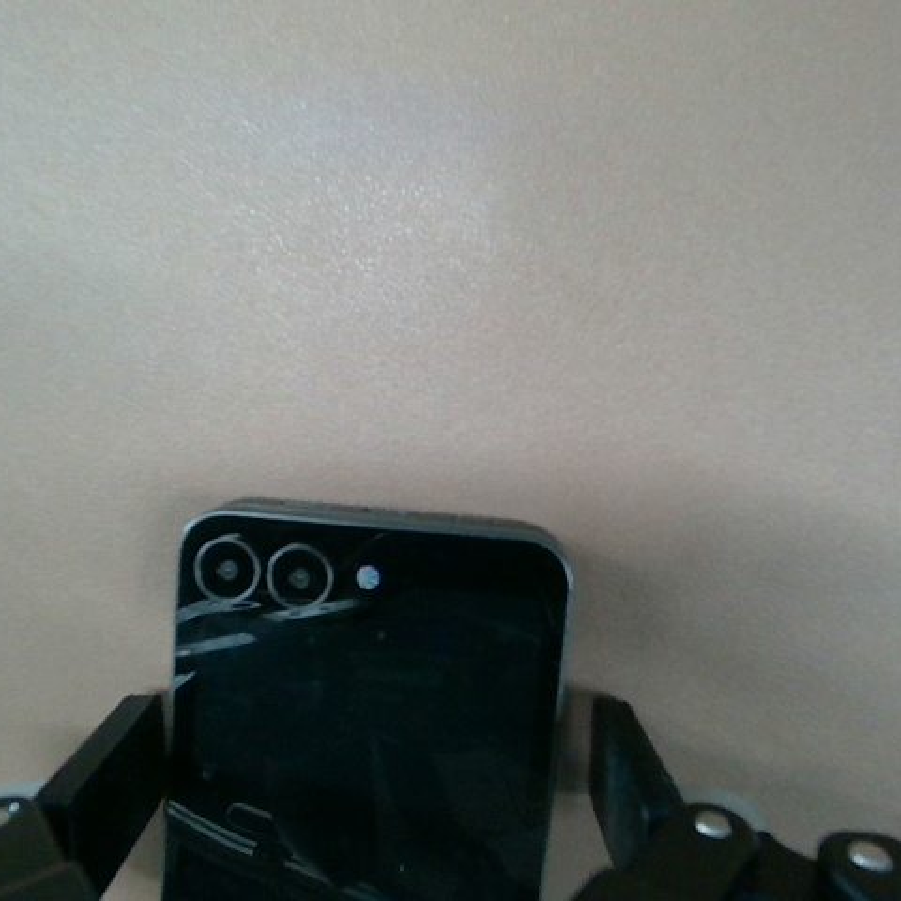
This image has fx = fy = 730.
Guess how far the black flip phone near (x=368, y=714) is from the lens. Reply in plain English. Looks like 13.3 centimeters.
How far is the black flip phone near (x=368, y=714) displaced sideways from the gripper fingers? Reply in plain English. From here, 0.1 centimeters to the left.
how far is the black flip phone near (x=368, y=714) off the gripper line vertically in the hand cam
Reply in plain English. A correction of 1.6 centimeters up.
